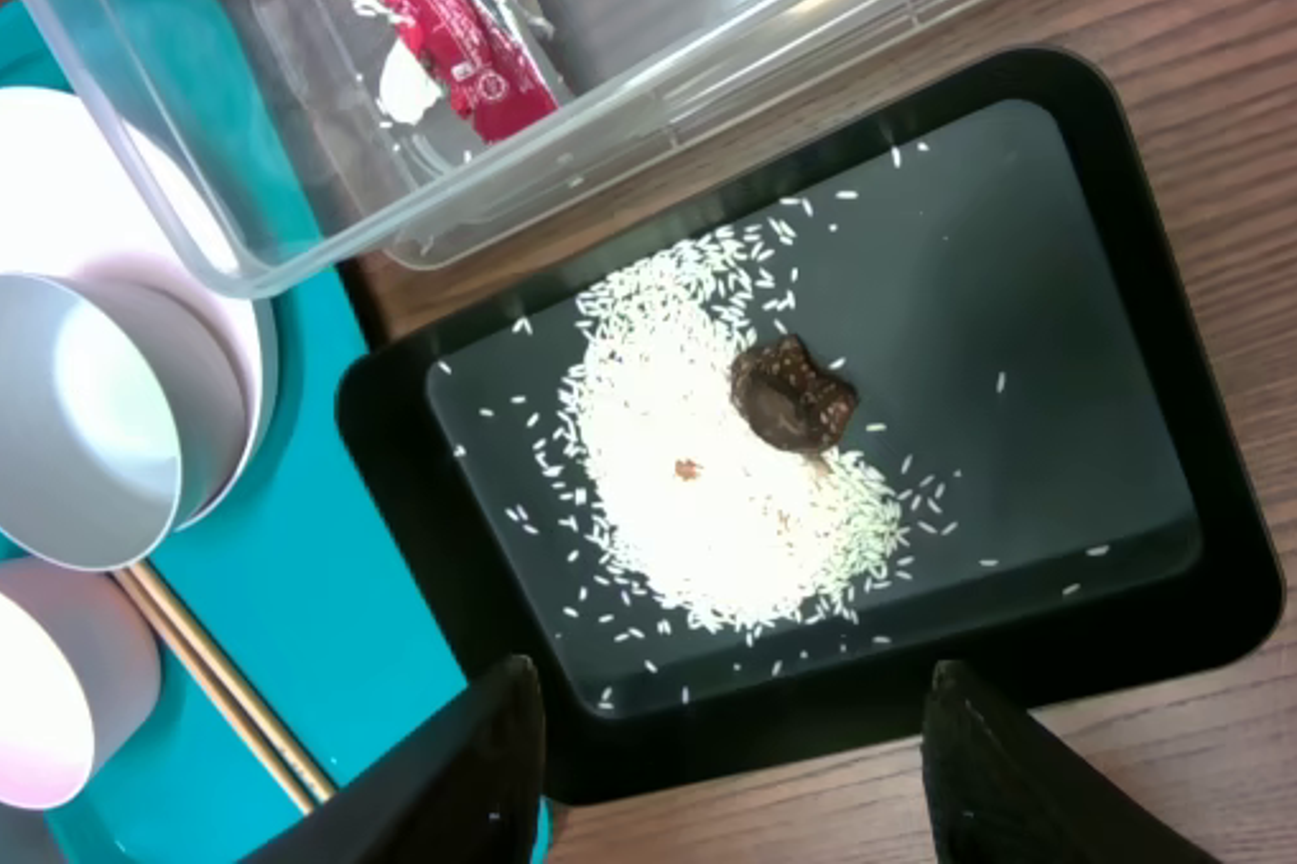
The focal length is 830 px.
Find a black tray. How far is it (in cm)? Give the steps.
Pixel: (987, 268)
Opposite edges: (427, 593), (1194, 331)
Size in pixels = √((1194 − 427)² + (593 − 331)²) = 811 px
Physical size ≈ 27.2 cm
Distance = focal length × physical size ÷ size in pixels = 830 × 27.2 ÷ 811 = 27.8 cm
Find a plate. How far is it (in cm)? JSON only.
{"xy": [36, 210], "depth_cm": 34.7}
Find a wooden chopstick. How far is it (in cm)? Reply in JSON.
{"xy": [138, 595], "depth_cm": 38.8}
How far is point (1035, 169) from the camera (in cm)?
25.4
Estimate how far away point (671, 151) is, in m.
0.277
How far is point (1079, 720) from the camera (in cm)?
29.8
